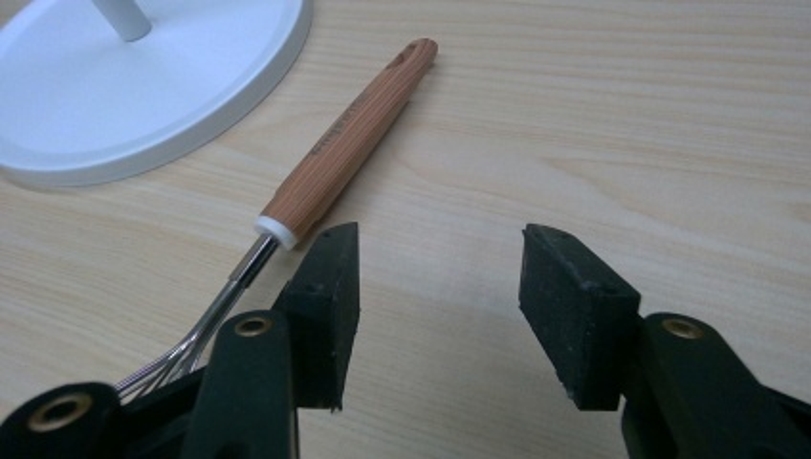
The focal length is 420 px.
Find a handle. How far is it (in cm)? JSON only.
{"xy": [308, 192], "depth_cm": 16.0}
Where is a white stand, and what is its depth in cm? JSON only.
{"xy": [123, 92], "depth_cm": 22.3}
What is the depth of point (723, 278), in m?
0.140
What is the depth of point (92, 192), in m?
0.204
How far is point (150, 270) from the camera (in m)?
0.177
